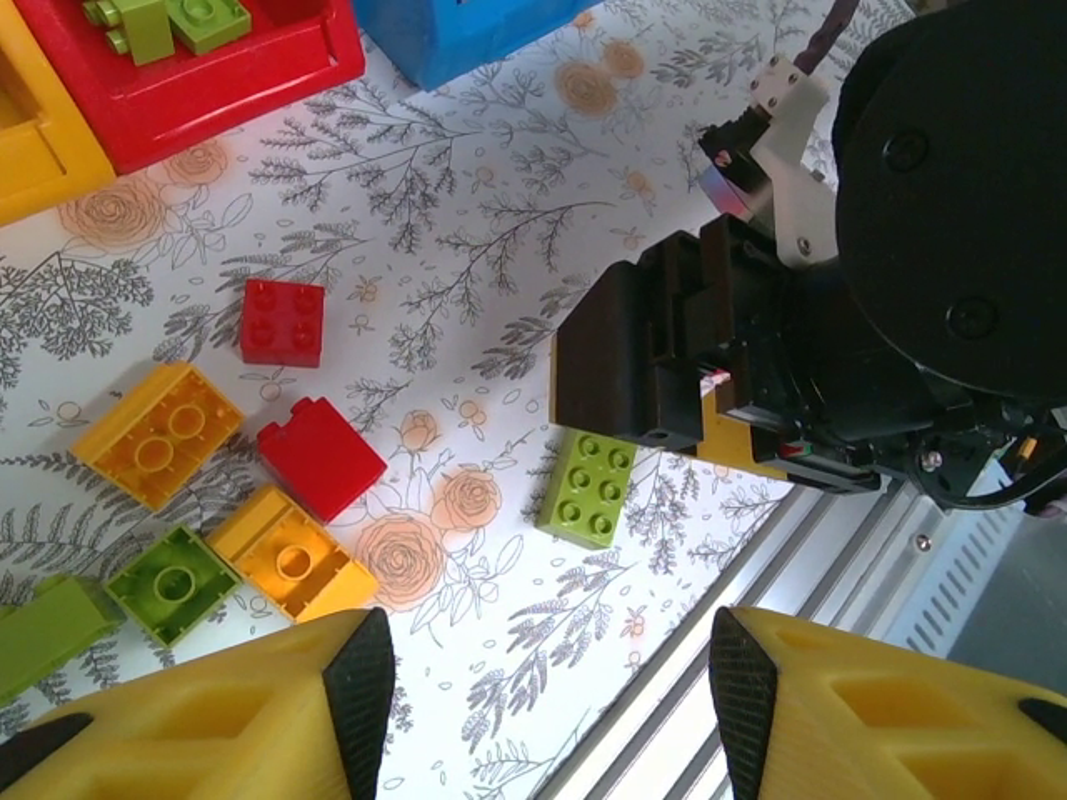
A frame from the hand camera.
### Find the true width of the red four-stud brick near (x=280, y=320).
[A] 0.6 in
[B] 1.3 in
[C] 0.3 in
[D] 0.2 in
[B]

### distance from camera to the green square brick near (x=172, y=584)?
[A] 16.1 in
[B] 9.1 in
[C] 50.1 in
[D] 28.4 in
[B]

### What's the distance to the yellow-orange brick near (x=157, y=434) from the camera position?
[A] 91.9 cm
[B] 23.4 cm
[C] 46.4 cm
[B]

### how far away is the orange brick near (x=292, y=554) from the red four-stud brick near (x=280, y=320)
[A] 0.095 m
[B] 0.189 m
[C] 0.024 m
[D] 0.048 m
[A]

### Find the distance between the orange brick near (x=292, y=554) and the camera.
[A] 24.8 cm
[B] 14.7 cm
[A]

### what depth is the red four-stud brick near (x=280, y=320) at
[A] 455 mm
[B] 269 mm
[B]

